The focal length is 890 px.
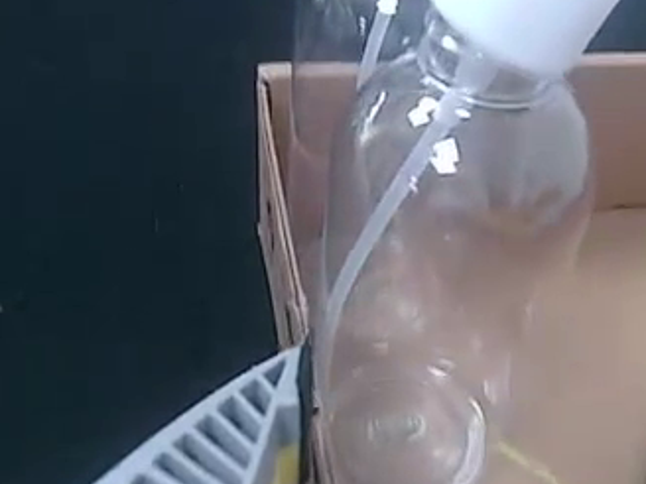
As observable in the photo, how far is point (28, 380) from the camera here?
224mm

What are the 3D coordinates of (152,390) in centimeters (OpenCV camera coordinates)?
(-4.1, 3.6, 22.2)

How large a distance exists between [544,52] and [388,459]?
0.109 metres

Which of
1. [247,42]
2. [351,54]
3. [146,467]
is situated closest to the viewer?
[146,467]

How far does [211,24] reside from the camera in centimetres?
35.6

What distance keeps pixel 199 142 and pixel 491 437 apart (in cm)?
14.2

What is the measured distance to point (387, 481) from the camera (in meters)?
0.198

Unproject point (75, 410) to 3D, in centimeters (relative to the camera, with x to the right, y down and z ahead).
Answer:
(-5.7, 3.9, 21.7)

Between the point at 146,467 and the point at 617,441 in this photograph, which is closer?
the point at 146,467

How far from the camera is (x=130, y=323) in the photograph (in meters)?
0.238

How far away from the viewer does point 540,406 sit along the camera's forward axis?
22.2cm

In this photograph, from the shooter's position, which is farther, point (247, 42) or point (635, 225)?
point (247, 42)

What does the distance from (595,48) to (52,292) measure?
0.239m

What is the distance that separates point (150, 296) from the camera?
246 millimetres

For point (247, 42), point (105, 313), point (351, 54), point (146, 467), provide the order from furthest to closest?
point (247, 42)
point (105, 313)
point (351, 54)
point (146, 467)

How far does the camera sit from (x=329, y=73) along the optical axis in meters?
0.180

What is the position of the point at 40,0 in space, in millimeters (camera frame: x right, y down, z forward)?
(-108, -93, 360)

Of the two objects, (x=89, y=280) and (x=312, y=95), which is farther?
(x=89, y=280)

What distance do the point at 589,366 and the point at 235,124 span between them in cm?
14.5

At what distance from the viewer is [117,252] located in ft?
0.849

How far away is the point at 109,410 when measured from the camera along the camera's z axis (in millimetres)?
217

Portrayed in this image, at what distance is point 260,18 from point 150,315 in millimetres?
164

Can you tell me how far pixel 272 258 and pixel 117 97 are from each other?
0.374 ft
